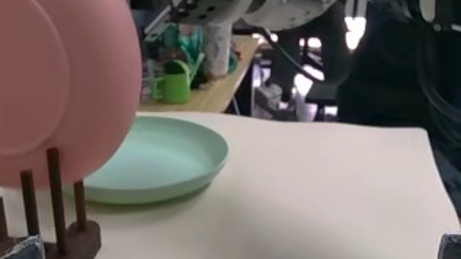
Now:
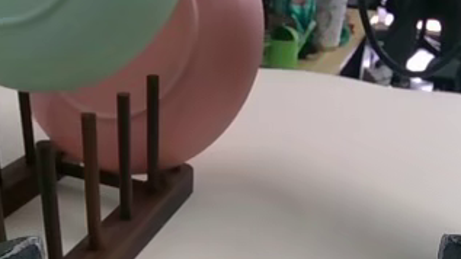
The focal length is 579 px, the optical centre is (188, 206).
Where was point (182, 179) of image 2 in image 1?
[90, 237]
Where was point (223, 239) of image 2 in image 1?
out of view
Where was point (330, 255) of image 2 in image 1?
out of view
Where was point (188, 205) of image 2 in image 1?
out of view
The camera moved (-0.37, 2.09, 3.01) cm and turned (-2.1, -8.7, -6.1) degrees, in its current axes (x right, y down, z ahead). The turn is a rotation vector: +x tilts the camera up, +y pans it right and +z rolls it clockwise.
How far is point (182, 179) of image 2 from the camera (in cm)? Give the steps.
Match in image 1: (90, 237)
Lens distortion: small
With the camera's turn undone = (90, 237) rotated by (2.1, 8.7, 6.1) degrees = (177, 210)
Shift in y = 210 - 179 = 31 px
Pixels from centre = 210 - 206 = 4 px
Depth = (focal length * move down - pixels from centre * move ahead) / shift = (579 * 2.09 - 4 * 3.01) / 31 = (1210.11 - 12.04) / 31 = 1198.07 / 31 = 38.6 cm
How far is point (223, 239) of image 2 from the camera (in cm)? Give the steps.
Match in image 1: out of view, so can't triangulate
Depth by eye ≈ 36.2 cm
